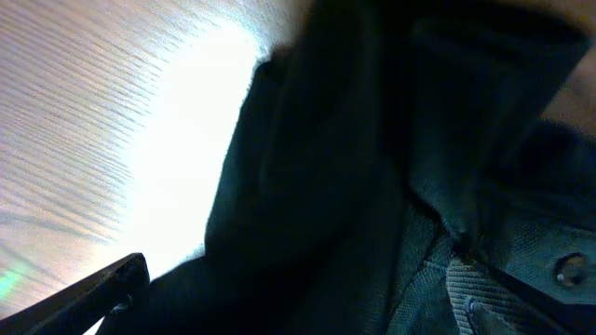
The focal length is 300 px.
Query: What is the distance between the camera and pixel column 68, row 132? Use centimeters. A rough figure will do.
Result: Around 16 cm.
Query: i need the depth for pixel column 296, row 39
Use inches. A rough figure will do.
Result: It's about 5 in away.
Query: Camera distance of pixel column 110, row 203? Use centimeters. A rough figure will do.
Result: Roughly 19 cm.
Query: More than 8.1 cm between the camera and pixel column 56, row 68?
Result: Yes
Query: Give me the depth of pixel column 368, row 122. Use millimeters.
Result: Close to 128 mm.
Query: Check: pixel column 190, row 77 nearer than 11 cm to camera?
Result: No
